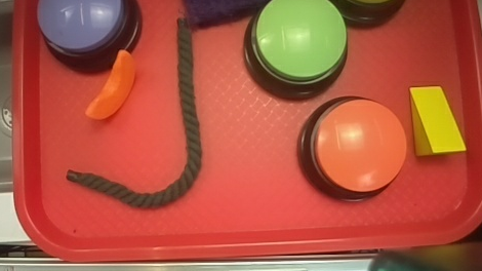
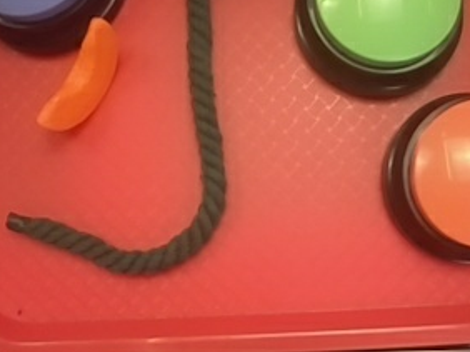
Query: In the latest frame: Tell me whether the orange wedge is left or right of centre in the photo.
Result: left
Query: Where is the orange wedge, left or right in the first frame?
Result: left
